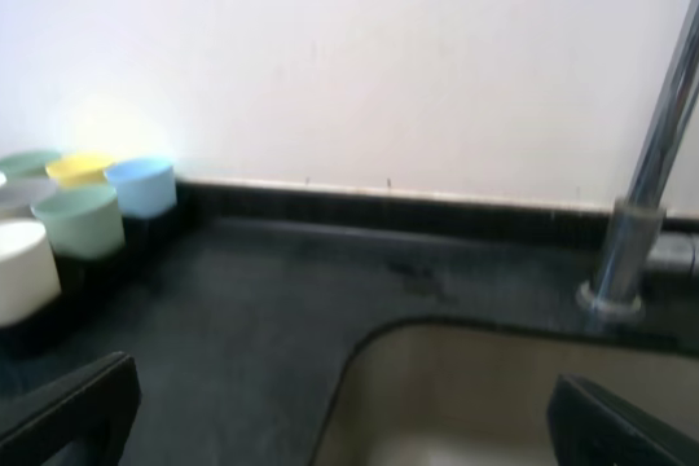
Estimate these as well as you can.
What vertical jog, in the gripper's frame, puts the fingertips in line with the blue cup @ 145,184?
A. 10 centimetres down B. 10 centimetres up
A. 10 centimetres down
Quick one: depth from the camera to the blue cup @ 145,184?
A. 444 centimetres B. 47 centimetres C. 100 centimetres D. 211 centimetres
B. 47 centimetres
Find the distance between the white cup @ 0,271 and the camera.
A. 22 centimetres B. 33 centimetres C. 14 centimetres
B. 33 centimetres
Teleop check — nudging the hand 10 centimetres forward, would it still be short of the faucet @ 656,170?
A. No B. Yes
B. Yes
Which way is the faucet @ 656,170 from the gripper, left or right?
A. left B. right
B. right
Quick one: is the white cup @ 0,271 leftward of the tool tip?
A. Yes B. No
A. Yes
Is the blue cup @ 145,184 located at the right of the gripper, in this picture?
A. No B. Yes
A. No
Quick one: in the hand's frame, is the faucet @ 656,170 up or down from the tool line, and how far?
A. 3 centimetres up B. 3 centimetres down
B. 3 centimetres down
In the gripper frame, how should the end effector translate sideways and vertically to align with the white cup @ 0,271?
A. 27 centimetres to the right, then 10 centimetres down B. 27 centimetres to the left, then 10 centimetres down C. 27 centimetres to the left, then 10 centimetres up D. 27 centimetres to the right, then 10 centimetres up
B. 27 centimetres to the left, then 10 centimetres down
